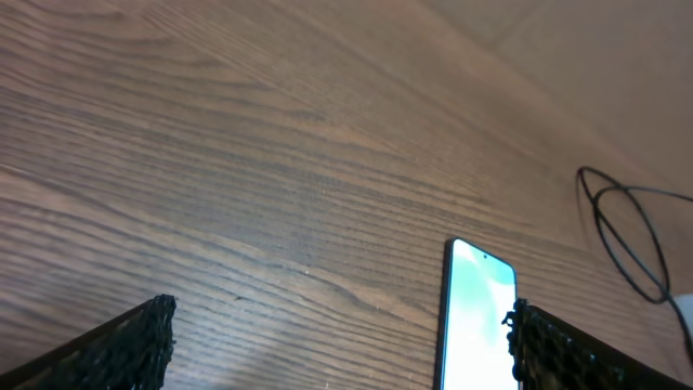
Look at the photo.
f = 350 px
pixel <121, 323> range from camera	7.7 cm.
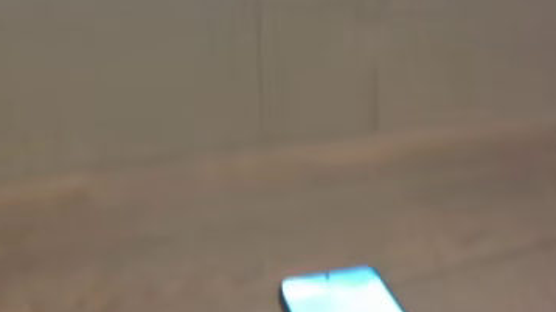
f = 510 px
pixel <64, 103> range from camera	56.6 cm.
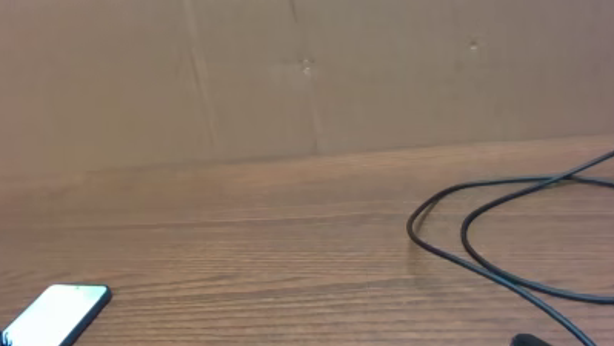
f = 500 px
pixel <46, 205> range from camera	67.4 cm.
